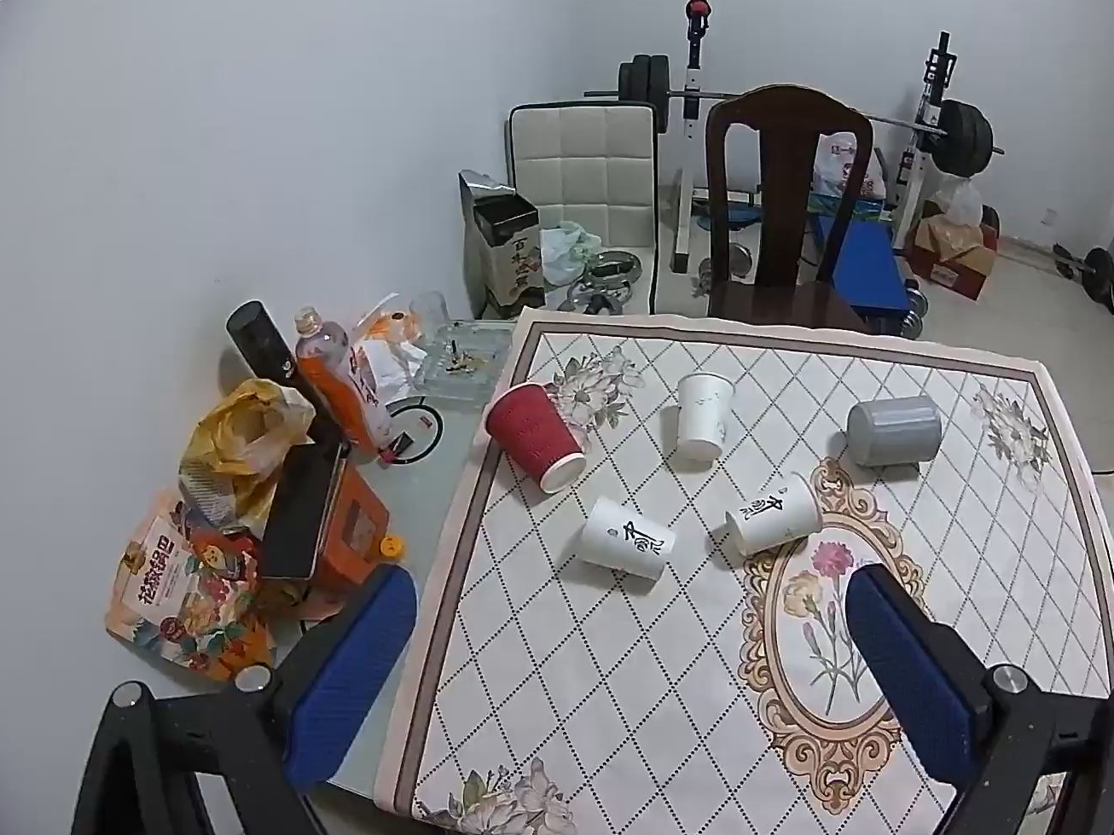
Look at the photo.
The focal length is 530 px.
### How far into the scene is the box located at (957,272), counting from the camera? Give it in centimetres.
188.0 cm

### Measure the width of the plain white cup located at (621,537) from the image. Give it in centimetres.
5.9 cm

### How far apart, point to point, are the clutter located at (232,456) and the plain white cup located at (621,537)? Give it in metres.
0.416 m

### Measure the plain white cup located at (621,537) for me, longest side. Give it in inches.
3.4 in

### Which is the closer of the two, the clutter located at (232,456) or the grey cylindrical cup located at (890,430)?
the clutter

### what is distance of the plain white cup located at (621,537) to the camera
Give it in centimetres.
49.1 cm

